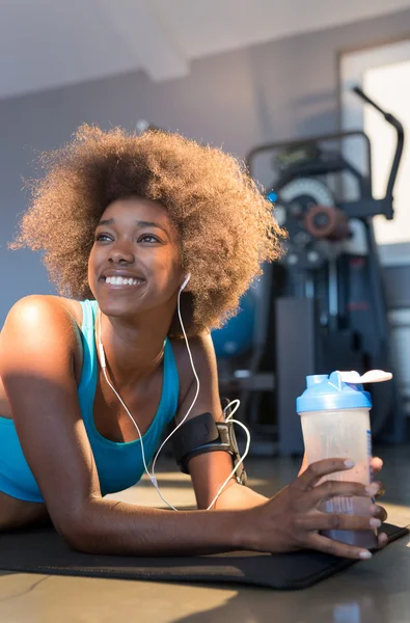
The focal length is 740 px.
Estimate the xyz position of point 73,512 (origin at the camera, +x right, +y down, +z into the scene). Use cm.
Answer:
(-22, 34, 123)

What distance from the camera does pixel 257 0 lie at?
5762 mm

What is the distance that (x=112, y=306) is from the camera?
1.42 metres

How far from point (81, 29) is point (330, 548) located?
5969 millimetres

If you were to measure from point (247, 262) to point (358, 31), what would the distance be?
4.88 meters

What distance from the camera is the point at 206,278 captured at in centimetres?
162

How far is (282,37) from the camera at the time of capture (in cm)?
625

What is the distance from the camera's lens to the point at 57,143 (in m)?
7.13

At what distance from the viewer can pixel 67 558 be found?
1316 millimetres

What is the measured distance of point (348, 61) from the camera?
19.7 feet

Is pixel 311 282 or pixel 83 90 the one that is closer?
pixel 311 282

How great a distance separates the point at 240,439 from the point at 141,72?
3.76 m

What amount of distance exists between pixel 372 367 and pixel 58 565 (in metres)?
4.02

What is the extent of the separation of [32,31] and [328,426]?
5922mm

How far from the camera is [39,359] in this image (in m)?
1.31

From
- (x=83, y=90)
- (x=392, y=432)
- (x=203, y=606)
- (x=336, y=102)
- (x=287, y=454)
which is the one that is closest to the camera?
(x=203, y=606)

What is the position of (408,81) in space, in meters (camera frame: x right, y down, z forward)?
(1.61, -1.82, 5.82)

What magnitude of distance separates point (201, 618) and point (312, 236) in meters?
4.01

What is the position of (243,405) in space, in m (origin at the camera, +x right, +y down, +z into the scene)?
(0.25, 0.60, 4.73)

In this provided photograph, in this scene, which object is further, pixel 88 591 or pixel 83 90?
pixel 83 90

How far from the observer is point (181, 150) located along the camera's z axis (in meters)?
1.68

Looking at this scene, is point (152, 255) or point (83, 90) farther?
point (83, 90)

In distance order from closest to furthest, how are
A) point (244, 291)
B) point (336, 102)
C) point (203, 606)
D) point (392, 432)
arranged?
1. point (203, 606)
2. point (244, 291)
3. point (392, 432)
4. point (336, 102)
